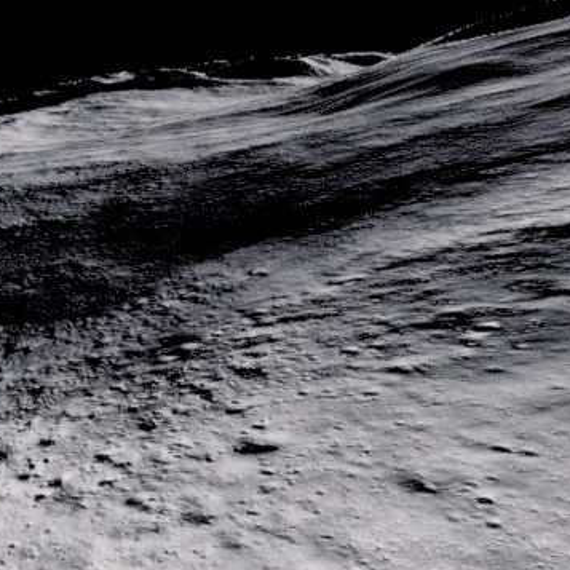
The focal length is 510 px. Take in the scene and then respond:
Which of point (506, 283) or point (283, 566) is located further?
point (506, 283)

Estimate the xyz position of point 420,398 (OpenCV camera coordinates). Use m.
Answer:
(3.73, 3.25, 15.14)

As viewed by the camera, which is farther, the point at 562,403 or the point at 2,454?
the point at 2,454

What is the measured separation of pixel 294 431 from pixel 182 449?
3654mm

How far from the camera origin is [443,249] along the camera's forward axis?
1122 inches

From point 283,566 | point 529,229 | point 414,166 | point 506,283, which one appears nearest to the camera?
point 283,566

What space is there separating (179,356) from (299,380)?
887 centimetres

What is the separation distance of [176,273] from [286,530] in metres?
32.7

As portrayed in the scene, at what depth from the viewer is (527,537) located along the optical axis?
941 centimetres

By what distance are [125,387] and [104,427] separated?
410 centimetres

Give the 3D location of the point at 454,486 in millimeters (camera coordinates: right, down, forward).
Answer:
(3429, 4213, 11136)

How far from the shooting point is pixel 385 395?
15.8 metres

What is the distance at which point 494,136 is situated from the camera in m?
50.0

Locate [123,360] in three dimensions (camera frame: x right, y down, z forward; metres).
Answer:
(-9.06, 4.23, 27.37)

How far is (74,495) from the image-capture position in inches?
566

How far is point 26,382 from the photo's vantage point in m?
28.2

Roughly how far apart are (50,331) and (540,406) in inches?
1296

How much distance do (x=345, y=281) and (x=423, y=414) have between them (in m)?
14.7

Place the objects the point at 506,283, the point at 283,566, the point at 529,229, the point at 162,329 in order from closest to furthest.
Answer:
the point at 283,566, the point at 506,283, the point at 529,229, the point at 162,329

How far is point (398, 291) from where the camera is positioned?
2474 centimetres

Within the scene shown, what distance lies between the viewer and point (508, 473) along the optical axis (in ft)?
36.8

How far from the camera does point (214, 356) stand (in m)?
23.8

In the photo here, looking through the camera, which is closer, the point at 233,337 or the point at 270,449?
the point at 270,449
